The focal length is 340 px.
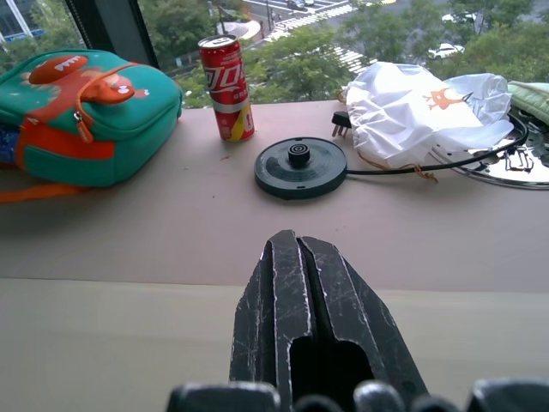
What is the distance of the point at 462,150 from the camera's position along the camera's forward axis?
0.380 meters

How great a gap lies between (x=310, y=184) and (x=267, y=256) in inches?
12.41

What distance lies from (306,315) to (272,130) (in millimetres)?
486

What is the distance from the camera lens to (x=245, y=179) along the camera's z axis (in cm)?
43.5

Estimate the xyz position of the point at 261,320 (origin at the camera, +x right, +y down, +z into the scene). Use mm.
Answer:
(-2, 21, 63)

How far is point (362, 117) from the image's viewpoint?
1.349 feet

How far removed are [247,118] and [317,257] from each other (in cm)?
45.8

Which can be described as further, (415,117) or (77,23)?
(77,23)

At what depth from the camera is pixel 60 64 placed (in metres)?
0.489

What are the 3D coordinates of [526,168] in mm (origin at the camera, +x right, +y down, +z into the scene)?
(281, -43, 366)

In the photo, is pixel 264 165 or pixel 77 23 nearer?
pixel 264 165

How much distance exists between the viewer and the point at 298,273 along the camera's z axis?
0.231 ft

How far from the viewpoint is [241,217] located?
15.04 inches

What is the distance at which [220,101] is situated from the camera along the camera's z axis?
48.1cm

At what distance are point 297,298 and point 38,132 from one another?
46.1cm

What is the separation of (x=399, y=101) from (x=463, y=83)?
96 mm

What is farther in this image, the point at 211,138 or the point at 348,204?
the point at 211,138

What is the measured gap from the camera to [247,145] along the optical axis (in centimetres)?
50.0

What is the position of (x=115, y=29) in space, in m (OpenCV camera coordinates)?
(-0.354, -0.409, 0.770)

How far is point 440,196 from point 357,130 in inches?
4.72

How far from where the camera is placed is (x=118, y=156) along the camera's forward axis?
0.439 m
